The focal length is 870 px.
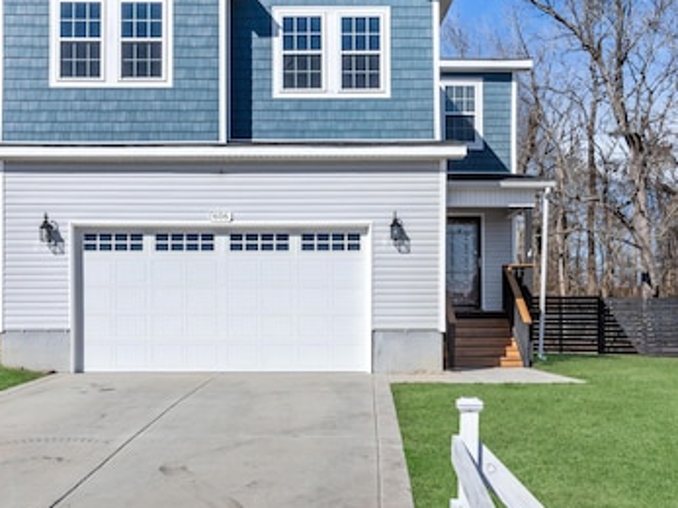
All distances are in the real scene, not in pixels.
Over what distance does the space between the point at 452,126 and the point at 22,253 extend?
9282 mm

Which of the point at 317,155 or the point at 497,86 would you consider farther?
the point at 497,86

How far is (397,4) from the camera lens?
591 inches

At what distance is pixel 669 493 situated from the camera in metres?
6.67

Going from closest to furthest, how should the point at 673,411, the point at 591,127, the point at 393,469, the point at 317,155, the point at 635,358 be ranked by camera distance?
the point at 393,469 → the point at 673,411 → the point at 317,155 → the point at 635,358 → the point at 591,127

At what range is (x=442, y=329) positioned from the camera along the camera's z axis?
46.6 feet

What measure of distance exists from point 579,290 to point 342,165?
22.2 m

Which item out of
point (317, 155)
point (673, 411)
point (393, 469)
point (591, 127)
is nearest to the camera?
point (393, 469)

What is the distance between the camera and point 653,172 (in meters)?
29.1

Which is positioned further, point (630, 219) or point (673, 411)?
point (630, 219)

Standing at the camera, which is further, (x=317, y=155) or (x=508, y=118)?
(x=508, y=118)

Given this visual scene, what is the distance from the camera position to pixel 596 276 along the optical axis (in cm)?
3338

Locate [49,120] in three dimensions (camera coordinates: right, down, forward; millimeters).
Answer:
(-4784, -2218, 14305)

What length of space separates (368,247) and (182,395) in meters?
4.16

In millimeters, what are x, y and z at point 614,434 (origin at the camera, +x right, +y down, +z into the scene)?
(2864, 1876, 9101)

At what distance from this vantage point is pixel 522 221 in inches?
859

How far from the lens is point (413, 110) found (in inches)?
583

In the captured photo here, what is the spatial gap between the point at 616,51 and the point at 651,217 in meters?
6.31

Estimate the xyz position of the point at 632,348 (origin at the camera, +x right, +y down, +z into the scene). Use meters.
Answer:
(6.65, 2.14, 19.80)

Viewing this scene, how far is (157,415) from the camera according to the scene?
10.2 meters

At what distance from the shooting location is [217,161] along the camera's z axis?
14.2 m

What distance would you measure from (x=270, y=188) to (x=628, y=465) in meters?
8.11

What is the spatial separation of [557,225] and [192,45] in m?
20.2
